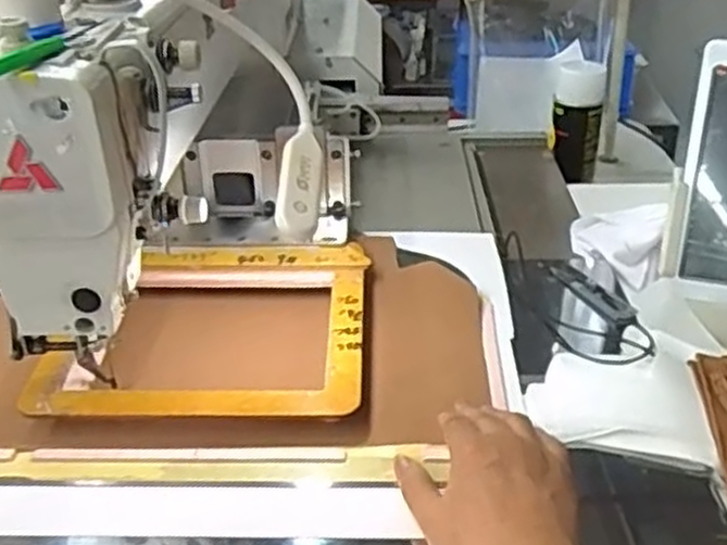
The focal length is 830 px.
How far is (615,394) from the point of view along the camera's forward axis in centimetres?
58.8

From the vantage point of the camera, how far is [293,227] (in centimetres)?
53.7

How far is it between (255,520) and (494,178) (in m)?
0.584

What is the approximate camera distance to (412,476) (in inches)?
20.68

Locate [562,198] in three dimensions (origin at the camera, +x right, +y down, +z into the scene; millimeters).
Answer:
(225, -85, 933)

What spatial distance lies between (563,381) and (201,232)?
1.102 feet

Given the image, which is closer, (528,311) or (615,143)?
(528,311)

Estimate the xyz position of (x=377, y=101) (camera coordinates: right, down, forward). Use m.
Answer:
(0.016, -0.200, 0.957)

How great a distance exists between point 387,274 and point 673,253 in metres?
0.241

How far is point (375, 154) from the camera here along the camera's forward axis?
3.252 feet

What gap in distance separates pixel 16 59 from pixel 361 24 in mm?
833

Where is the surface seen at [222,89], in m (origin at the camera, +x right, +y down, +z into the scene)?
(-0.146, -0.190, 0.848)

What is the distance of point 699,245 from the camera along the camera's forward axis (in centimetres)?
66.3

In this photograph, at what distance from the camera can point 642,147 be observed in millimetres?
1234

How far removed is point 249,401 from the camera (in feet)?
1.888

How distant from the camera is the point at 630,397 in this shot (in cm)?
58.4

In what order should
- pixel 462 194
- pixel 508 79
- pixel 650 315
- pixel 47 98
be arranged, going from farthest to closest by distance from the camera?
pixel 508 79 → pixel 462 194 → pixel 650 315 → pixel 47 98

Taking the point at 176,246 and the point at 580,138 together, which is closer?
the point at 176,246

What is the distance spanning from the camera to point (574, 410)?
0.584 meters

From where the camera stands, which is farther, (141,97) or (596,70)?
(596,70)

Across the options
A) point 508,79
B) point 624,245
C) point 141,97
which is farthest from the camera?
point 508,79

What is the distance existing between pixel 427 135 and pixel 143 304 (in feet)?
1.429

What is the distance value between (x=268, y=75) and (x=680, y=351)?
567mm
